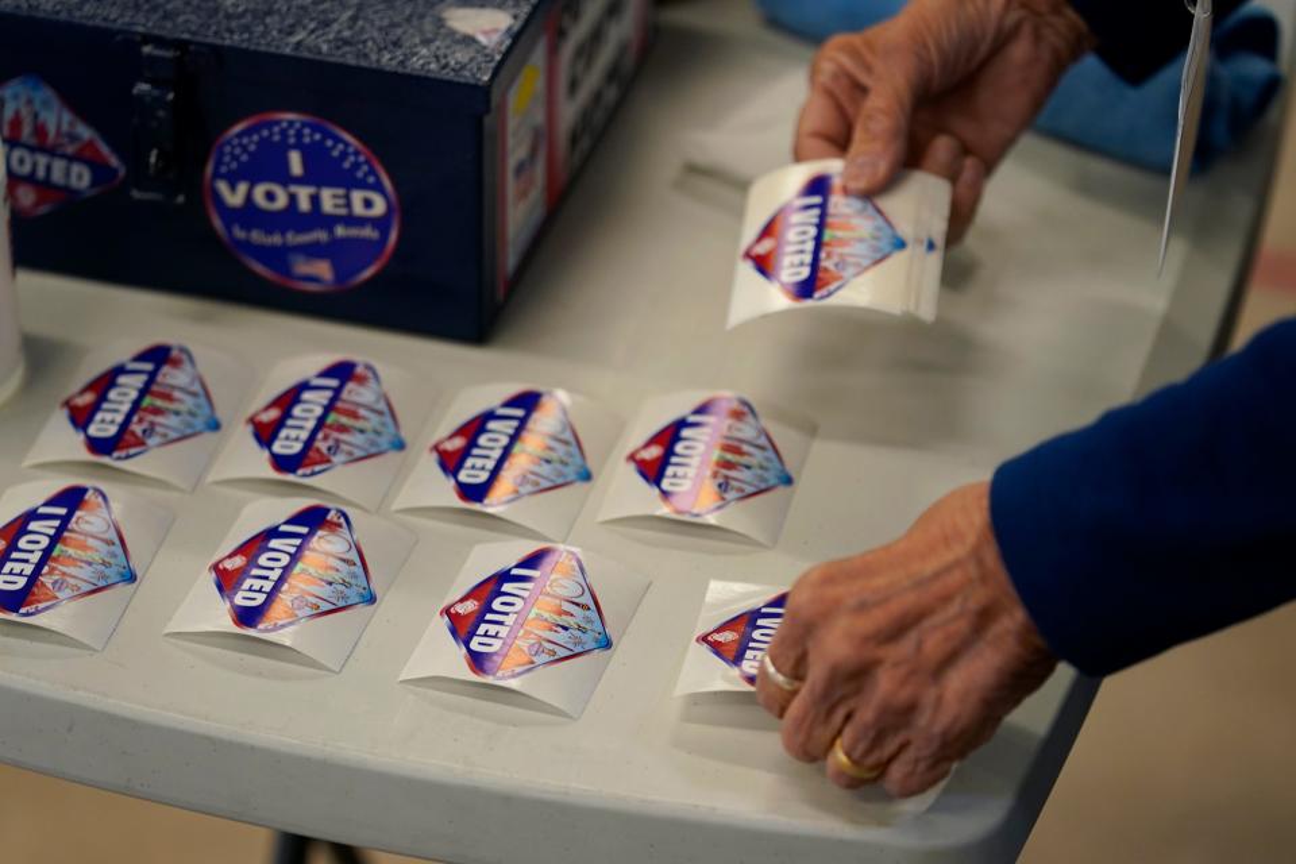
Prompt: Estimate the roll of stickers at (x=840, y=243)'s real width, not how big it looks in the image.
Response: 70 millimetres

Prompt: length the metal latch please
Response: 53 millimetres

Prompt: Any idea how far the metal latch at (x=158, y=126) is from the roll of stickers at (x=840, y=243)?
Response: 234 millimetres

